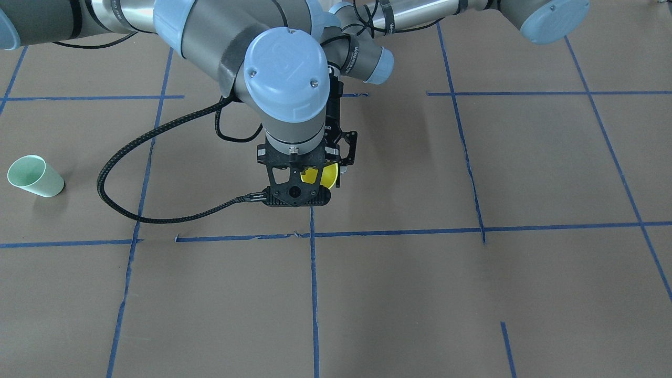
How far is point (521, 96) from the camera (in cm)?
102.4
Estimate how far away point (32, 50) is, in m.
1.013
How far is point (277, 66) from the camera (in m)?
0.313
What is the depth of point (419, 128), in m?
0.970
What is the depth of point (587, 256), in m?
0.842
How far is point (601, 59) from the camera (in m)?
1.101
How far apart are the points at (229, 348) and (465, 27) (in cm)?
111.1
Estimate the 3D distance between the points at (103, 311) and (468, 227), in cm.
81.8
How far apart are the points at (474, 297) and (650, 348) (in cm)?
37.6
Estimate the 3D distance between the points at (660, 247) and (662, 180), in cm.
18.8
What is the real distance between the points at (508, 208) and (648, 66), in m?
0.716
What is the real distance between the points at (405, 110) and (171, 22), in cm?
73.2
